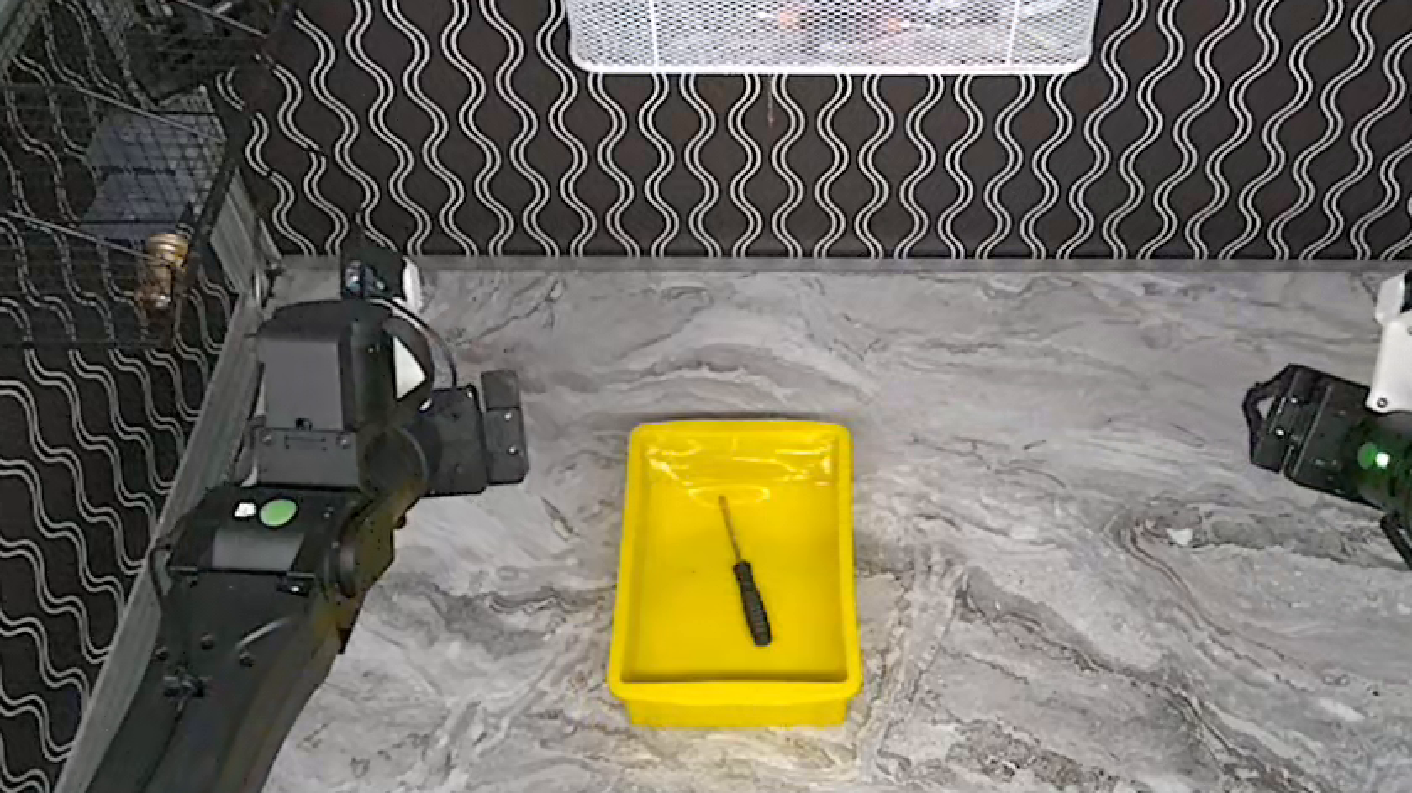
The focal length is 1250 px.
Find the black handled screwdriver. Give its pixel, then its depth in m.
(758, 629), 0.965 m
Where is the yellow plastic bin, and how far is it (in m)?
(683, 652), 0.959 m
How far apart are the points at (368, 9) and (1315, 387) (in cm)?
80.6
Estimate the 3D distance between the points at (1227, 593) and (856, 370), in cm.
37.2
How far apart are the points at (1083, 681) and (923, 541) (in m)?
0.169
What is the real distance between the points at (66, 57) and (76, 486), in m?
0.327
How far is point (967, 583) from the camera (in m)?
1.014
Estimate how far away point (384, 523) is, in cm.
59.8
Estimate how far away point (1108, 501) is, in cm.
105.9
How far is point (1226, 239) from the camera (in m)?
1.255
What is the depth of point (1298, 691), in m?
0.953
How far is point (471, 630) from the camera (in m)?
0.983
